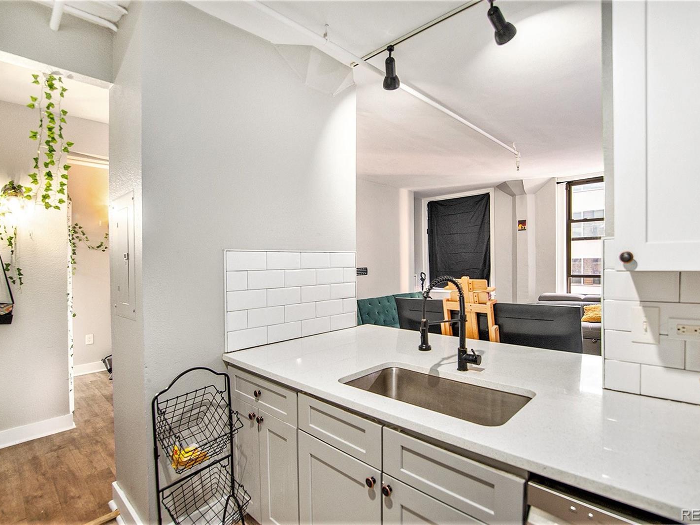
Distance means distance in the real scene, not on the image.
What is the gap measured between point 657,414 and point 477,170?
434 cm

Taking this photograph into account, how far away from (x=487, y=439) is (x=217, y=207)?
1.57 metres

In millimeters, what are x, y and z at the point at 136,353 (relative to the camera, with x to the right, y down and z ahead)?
(-986, 422, 1703)

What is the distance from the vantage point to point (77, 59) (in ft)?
6.05

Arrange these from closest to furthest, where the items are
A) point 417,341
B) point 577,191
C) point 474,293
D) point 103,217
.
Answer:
1. point 417,341
2. point 474,293
3. point 103,217
4. point 577,191

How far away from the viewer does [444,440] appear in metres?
0.95

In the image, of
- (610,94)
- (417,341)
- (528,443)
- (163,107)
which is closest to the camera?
(528,443)

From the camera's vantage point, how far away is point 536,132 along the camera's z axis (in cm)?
336

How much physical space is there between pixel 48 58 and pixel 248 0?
3.30 ft

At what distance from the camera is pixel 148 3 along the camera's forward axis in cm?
163

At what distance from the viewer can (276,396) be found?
1.54 metres

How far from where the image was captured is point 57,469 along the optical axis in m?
2.37

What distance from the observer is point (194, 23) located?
1751 mm

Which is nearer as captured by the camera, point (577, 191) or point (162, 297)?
point (162, 297)

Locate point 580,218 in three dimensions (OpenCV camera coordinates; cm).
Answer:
(380, -72, 569)

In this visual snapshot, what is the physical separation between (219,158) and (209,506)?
5.66 ft

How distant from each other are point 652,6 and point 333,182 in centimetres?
170

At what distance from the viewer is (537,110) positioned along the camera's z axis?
2812 mm

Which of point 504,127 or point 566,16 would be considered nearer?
point 566,16

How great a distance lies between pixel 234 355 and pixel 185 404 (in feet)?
0.99

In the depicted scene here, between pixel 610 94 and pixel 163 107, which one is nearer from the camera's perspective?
pixel 610 94

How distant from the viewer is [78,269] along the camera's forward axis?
14.4ft

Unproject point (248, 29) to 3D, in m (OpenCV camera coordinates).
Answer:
(-0.53, -1.23, 1.90)
